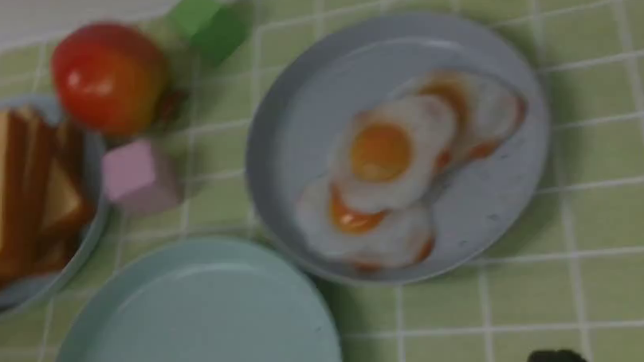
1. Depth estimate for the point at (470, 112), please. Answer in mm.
around 429 mm
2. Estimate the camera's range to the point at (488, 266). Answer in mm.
around 394 mm
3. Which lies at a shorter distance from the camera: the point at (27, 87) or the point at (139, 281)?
the point at (139, 281)
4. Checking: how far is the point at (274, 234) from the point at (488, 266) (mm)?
around 126 mm
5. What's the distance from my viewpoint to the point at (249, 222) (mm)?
around 462 mm
